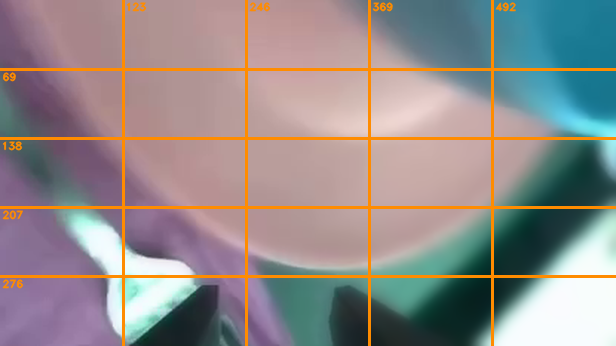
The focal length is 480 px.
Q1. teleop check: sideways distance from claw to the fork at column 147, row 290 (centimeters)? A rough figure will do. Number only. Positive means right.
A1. -4

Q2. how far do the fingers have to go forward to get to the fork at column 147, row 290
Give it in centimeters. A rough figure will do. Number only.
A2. 3

